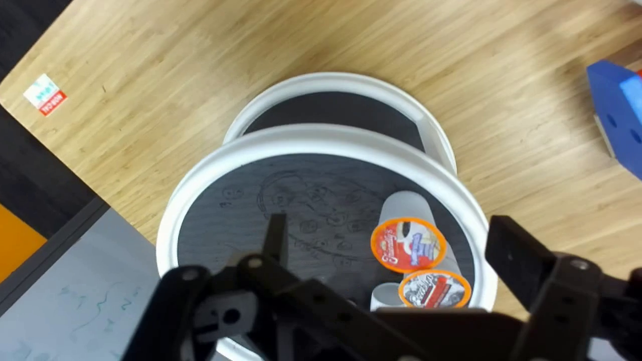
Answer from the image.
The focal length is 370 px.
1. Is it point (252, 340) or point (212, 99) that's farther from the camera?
point (212, 99)
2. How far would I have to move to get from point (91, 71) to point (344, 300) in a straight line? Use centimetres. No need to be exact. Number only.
49
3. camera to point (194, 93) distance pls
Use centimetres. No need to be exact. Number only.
45
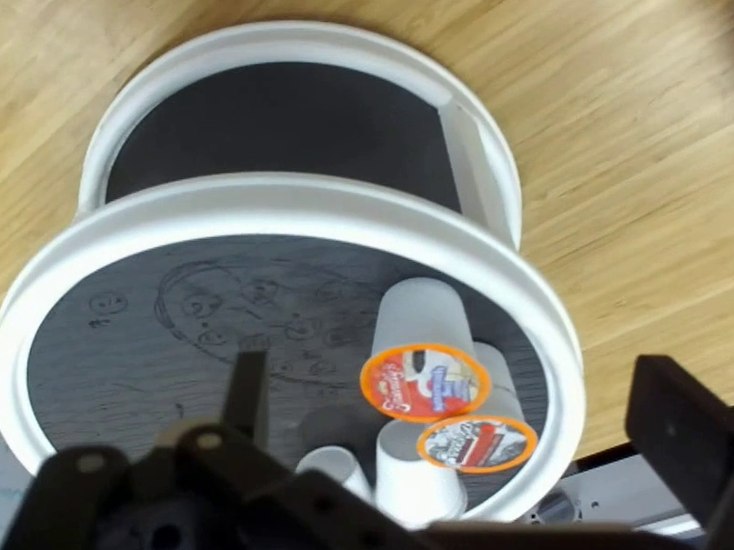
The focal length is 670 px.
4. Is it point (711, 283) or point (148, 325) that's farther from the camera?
point (711, 283)
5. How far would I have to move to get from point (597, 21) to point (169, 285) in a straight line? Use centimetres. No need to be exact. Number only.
28
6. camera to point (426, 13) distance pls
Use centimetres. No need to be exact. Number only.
39
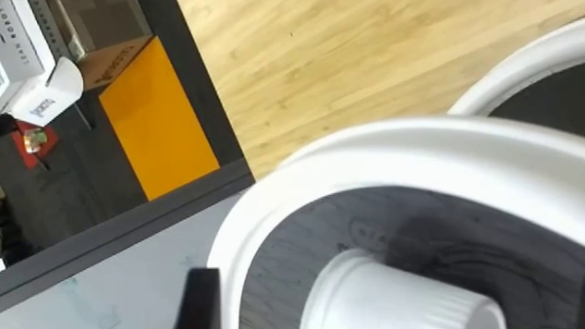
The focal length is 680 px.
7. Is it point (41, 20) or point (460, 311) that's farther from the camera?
point (41, 20)
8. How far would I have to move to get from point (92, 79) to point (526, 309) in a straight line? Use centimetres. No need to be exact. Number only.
227
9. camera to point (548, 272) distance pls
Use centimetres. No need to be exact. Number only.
17
